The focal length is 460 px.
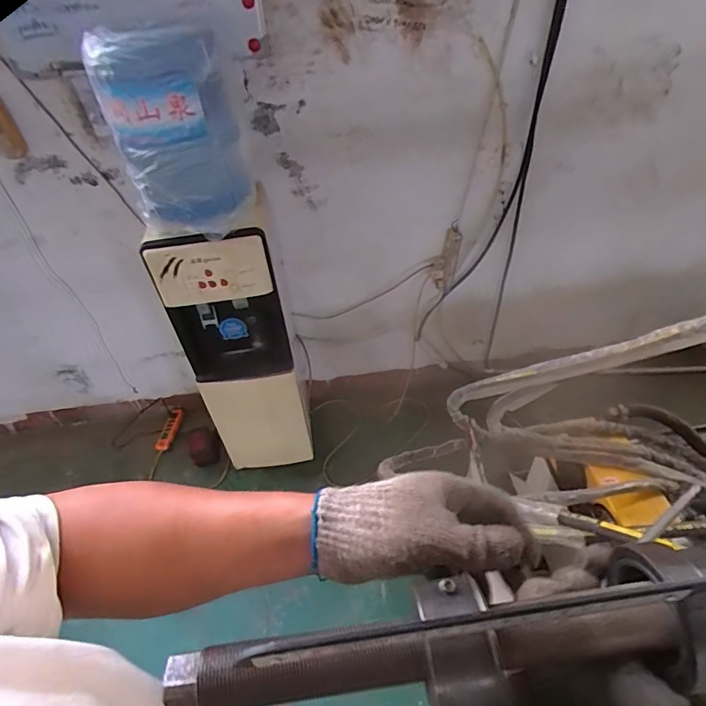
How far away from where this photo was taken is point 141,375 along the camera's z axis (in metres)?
1.794

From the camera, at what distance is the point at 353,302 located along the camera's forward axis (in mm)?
1649

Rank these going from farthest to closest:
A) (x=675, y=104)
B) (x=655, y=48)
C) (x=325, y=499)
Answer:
(x=675, y=104) → (x=655, y=48) → (x=325, y=499)

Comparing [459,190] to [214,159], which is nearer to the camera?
[214,159]

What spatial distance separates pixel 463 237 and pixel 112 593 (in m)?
1.394

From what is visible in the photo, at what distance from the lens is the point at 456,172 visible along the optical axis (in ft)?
4.462

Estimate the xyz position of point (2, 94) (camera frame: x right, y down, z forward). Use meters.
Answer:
(-0.864, -0.638, 1.125)

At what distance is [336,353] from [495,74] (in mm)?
1040

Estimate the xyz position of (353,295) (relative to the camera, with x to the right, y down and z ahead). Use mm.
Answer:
(1, -206, 1629)

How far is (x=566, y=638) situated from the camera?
0.249 m

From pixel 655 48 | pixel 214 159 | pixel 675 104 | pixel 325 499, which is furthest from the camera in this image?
pixel 675 104

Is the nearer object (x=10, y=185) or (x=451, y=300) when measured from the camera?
(x=10, y=185)

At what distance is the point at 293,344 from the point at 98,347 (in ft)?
2.348

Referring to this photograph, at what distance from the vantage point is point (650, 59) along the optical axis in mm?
1204

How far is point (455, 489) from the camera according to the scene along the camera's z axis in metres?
0.345

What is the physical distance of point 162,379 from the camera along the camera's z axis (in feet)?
5.928

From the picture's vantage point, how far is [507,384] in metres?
0.937

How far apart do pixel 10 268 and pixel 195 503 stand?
4.875 feet

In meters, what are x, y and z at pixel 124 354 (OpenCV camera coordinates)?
(-0.856, 0.005, 1.720)

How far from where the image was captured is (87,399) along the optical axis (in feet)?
6.163

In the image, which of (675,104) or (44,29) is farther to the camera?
(675,104)

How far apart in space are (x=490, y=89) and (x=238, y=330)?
0.954 metres

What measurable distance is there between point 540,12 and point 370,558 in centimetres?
130.7
